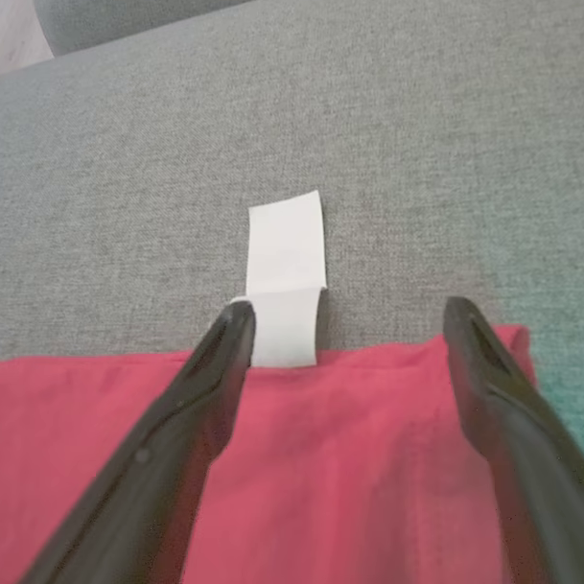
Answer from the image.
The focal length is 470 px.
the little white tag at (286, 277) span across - 2.5 cm
